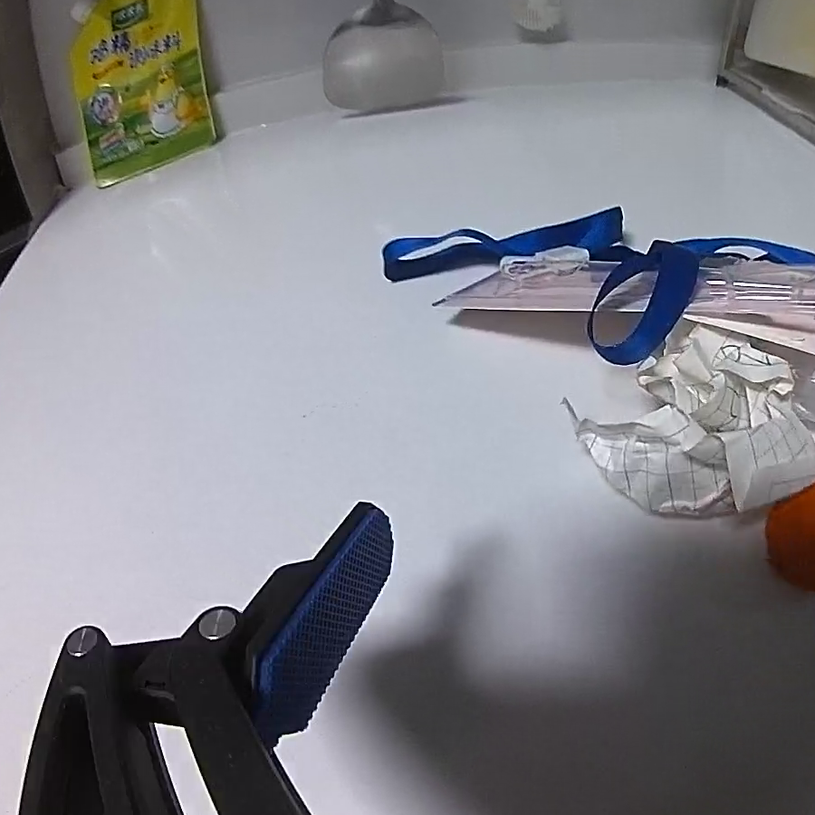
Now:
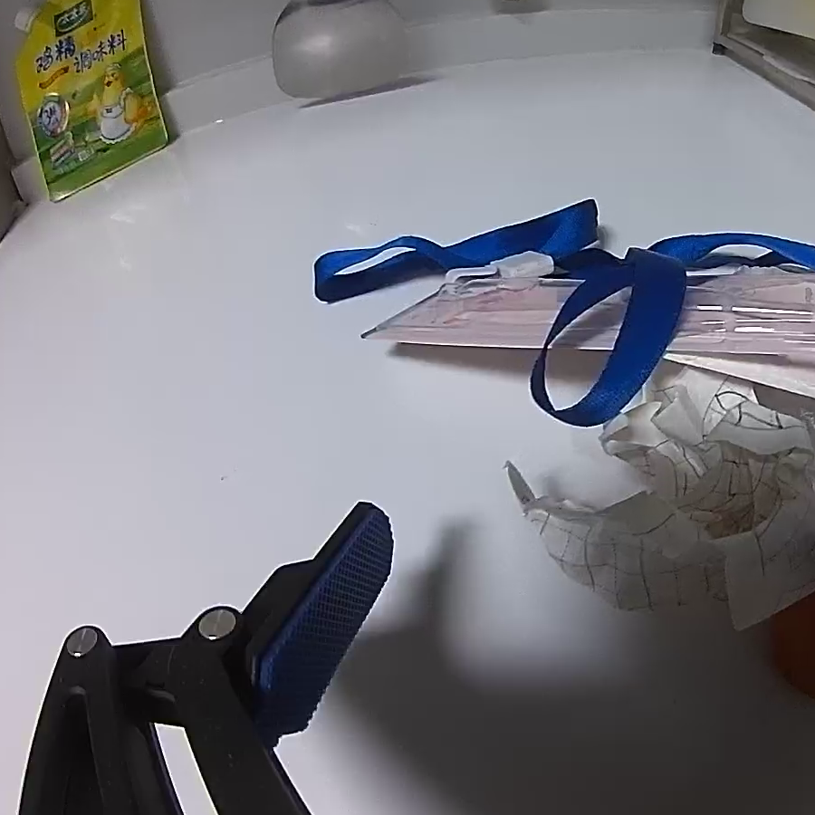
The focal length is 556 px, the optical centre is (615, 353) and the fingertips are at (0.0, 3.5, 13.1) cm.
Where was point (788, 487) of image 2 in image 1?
[775, 410]
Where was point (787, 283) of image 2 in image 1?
[776, 271]
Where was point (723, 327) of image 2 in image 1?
[726, 296]
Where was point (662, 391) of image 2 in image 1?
[680, 346]
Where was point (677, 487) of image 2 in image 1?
[692, 404]
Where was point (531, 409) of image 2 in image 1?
[574, 370]
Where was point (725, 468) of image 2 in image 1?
[728, 394]
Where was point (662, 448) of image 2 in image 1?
[681, 381]
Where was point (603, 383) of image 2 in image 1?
[638, 331]
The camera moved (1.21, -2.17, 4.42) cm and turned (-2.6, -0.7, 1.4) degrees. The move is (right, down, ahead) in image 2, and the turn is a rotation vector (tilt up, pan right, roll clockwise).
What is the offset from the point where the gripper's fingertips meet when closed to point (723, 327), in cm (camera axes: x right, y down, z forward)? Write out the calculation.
Same point in image 1: (726, 296)
Lens distortion: small
With the camera's turn undone = (726, 296) rotated by (2.6, 0.7, -1.4) degrees = (732, 267)
Shift in y = 267 - 327 = -60 px
Pixels from centre = 267 - 353 = -86 px
Depth = (focal length * move down - pixels from centre * move ahead) / shift = (556 * (-2.17) - (-86) * 4.42) / (-60) = (-1206.52 - (-380.12)) / (-60) = -826.4 / (-60) = 13.8 cm
Right of the camera = (x - centre x) * depth / focal length = (723 - 615) * 13.8 / 556 = 2.7 cm
Down from the camera = (y - centre y) * depth / focal length = (327 - 353) * 13.8 / 556 = -0.6 cm
Offset = (right, down, depth) - fingertips = (2.7, -0.6, 13.8) - (0.0, 3.5, 13.1) = (2.7, -4.1, 0.7) cm
Between the fingers? no
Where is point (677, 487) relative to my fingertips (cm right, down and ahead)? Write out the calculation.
Same point in image 1: (692, 404)
Lens distortion: small
With the camera's turn undone = (692, 404) rotated by (2.6, 0.7, -1.4) degrees = (700, 377)
Shift in y = 377 - 487 = -110 px
Pixels from centre = 377 - 353 = 24 px
Depth = (focal length * move down - pixels from centre * move ahead) / shift = (556 * (-2.17) - 24 * 4.42) / (-110) = (-1206.52 - 106.08) / (-110) = -1312.6 / (-110) = 11.9 cm
Right of the camera = (x - centre x) * depth / focal length = (677 - 615) * 11.9 / 556 = 1.3 cm
Down from the camera = (y - centre y) * depth / focal length = (487 - 353) * 11.9 / 556 = 2.9 cm
Offset = (right, down, depth) - fingertips = (1.3, 2.9, 11.9) - (0.0, 3.5, 13.1) = (1.3, -0.6, -1.2) cm
Between the fingers? yes
